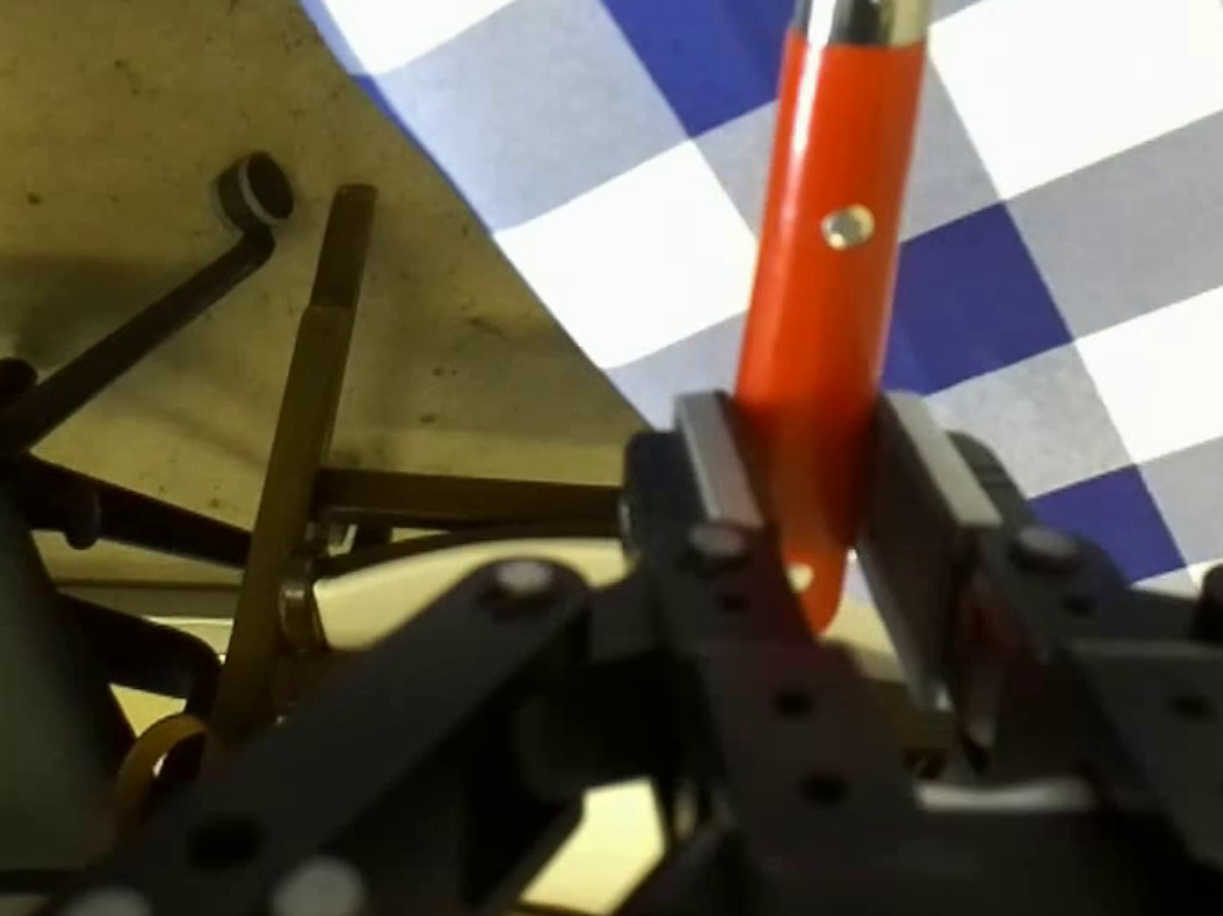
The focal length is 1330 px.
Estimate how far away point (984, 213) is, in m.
0.258
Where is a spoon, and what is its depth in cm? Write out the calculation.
Pixel: (846, 135)
Edge pixels: (776, 139), (911, 159)
Apparent size = sqrt((911 - 776)**2 + (159 - 139)**2) = 136 px
Actual size ~ 1.4 cm
Depth = focal length * actual size / apparent size = 1330 * 1.4 / 136 = 13.7 cm
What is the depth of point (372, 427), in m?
1.466
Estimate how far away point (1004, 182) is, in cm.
25.3
